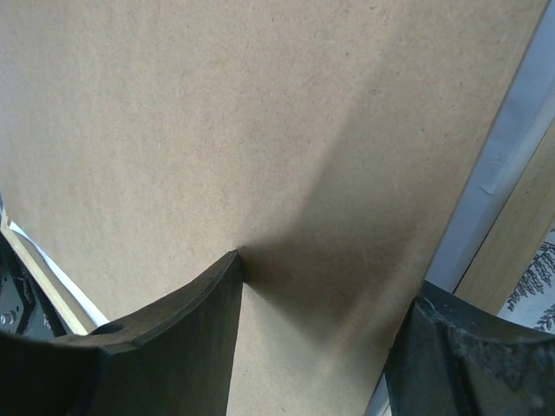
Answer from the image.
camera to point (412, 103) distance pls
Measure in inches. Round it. 4
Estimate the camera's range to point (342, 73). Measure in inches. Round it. 4
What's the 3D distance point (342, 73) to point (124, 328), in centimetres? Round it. 8
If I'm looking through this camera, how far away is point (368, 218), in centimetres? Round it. 11
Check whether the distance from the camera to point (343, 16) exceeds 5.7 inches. No
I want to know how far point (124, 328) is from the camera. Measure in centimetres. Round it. 8
